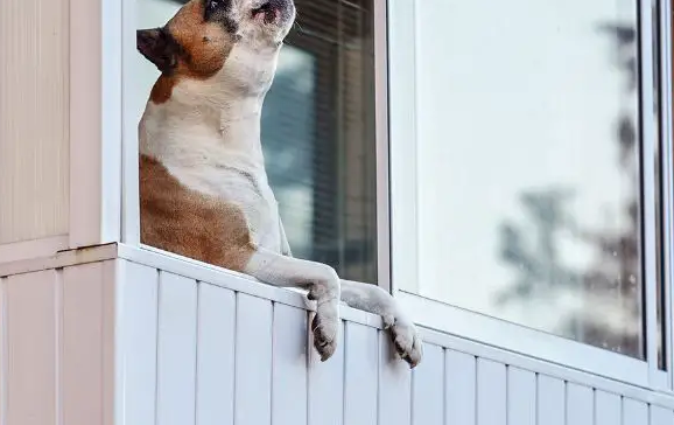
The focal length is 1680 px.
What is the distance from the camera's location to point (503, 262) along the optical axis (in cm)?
467

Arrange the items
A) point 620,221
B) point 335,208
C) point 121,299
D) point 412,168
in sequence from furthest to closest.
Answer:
point 335,208 > point 620,221 > point 412,168 > point 121,299

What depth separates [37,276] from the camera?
3259 millimetres

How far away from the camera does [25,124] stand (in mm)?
3355

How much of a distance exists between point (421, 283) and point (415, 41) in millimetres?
627

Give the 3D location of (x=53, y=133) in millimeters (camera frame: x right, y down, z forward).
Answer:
(-561, -156, 3307)

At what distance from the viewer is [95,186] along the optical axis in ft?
10.5

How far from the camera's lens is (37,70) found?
11.0 feet

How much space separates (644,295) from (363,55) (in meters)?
1.93

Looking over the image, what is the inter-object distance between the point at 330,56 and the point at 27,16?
3608 millimetres

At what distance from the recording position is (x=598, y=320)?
4988 millimetres

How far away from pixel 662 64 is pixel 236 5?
1.59 metres

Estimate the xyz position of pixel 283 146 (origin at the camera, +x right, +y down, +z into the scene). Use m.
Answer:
(-0.22, -0.28, 7.09)

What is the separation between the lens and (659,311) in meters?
5.20

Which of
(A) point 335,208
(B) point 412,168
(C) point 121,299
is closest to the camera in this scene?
(C) point 121,299

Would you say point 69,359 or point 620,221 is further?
point 620,221

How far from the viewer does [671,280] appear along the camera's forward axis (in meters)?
5.22

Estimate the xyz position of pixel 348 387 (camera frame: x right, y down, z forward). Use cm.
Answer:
(3, 39, 381)

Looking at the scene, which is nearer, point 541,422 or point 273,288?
point 273,288

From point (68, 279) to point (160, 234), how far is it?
683 millimetres

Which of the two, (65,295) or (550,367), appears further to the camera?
(550,367)

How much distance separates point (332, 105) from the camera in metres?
7.21

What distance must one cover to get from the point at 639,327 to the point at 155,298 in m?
2.27
